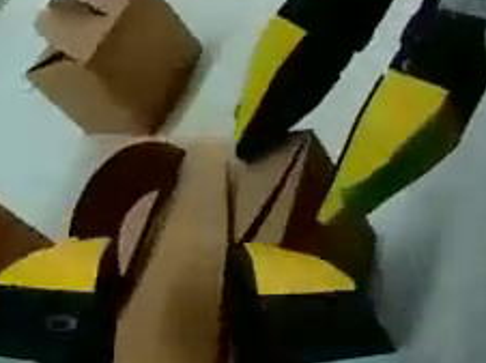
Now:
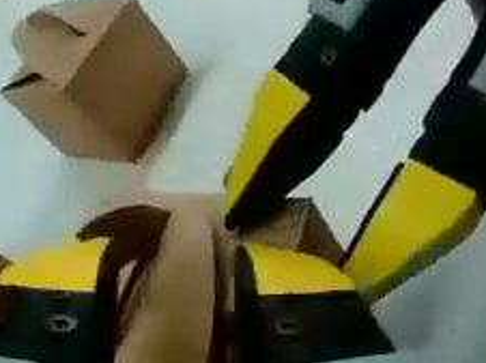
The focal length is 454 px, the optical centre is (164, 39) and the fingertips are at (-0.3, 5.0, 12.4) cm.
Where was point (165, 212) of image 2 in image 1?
[181, 150]
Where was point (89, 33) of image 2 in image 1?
[108, 12]
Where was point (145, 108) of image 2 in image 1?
[161, 84]
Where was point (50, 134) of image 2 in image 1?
[72, 112]
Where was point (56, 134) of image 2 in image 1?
[78, 112]
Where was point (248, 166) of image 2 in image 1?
[254, 97]
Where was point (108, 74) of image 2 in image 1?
[127, 49]
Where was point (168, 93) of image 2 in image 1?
[184, 72]
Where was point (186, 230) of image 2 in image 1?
[200, 167]
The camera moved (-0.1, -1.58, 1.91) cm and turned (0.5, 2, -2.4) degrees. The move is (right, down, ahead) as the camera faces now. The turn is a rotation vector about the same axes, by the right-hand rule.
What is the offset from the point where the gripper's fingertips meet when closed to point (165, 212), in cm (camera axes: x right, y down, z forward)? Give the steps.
Same point in image 1: (181, 150)
Lens distortion: too large to triangulate
Depth by eye ≈ 14.8 cm
Right of the camera ≈ 0.0 cm
Down from the camera ≈ 5.9 cm
From the fingertips = (right, down, depth) − fingertips = (0.0, 5.9, 14.8) − (-0.3, 5.0, 12.4) = (0.3, 0.9, 2.4) cm
Is that point where the fingertips would close? no
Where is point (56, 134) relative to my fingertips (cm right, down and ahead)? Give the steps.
Same point in image 1: (78, 112)
Lens distortion: too large to triangulate
Depth by eye ≈ 35.4 cm
Right of the camera ≈ -8.7 cm
Down from the camera ≈ 7.7 cm
From the fingertips = (right, down, depth) − fingertips = (-8.7, 7.7, 35.4) − (-0.3, 5.0, 12.4) = (-8.4, 2.7, 23.0) cm
Is that point where the fingertips would close? no
